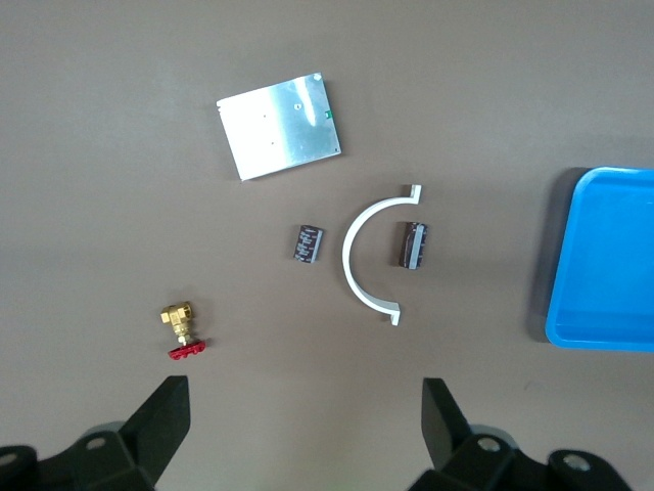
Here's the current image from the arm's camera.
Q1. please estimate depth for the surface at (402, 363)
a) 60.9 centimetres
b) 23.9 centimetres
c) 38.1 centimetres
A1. a

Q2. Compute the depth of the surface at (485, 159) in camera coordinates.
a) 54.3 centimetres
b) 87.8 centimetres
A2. a

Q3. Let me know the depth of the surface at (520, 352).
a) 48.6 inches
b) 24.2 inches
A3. b

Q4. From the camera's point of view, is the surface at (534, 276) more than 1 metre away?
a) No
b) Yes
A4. a

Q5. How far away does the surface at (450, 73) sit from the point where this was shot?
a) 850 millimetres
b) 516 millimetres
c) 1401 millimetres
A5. b

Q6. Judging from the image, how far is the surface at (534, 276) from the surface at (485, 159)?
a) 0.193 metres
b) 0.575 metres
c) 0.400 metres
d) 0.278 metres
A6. a

